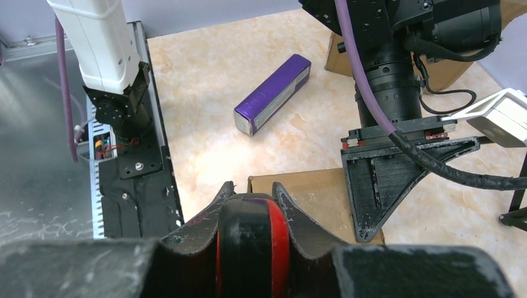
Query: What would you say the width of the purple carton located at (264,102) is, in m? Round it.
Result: about 0.06 m
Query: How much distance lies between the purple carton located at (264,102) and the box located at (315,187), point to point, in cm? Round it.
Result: about 25 cm
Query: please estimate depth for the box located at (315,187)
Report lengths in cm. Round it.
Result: about 26 cm
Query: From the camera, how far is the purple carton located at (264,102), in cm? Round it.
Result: about 47 cm
